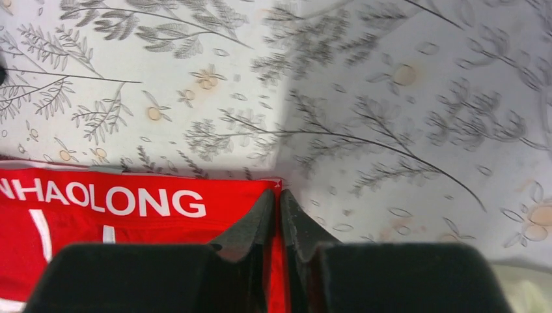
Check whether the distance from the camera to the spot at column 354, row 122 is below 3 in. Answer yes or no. no
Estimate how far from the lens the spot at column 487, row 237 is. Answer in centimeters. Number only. 14.0
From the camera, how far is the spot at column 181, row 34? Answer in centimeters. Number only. 14.2
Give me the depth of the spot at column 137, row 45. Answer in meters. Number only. 0.151
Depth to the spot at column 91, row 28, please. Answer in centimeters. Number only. 15.4
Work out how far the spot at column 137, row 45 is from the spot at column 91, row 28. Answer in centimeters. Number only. 2.9
